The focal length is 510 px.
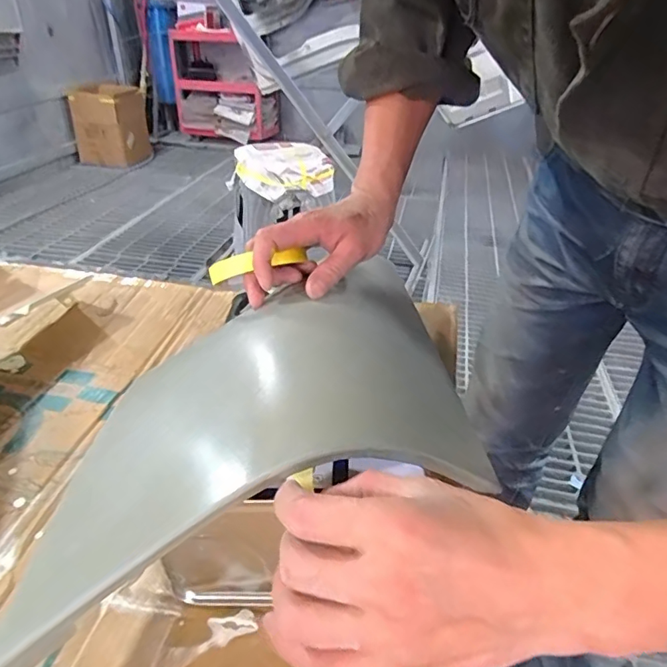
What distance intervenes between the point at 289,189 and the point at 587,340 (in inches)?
46.93

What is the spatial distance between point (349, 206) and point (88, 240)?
2.011 meters

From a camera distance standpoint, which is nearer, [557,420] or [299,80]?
[557,420]

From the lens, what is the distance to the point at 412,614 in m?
0.195

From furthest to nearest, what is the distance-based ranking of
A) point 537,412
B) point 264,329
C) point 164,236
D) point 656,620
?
1. point 164,236
2. point 537,412
3. point 264,329
4. point 656,620

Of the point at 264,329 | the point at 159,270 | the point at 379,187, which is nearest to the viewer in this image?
the point at 264,329

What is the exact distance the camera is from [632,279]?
0.479m

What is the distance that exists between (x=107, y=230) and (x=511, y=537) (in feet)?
7.626

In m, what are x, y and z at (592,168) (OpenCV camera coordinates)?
(0.157, -0.100, 0.308)

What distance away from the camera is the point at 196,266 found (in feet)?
6.660

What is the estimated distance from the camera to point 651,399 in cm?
52.8

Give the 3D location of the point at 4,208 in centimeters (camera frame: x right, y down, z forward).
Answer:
(-150.8, -57.2, 234.0)

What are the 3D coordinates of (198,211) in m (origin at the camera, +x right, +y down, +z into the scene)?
(-0.661, -0.596, 2.492)

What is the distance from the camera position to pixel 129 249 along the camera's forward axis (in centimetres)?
209.9

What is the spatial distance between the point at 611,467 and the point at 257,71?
208.7 cm

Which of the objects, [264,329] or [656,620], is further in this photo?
[264,329]

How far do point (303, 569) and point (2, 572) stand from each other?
0.283 m

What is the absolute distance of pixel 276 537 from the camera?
38.7 centimetres

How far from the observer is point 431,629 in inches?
7.89

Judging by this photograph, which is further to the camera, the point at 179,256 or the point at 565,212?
the point at 179,256

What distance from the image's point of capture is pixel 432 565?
20.1 cm

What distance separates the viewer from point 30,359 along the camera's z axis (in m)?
0.576

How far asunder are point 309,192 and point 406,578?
61.85 inches
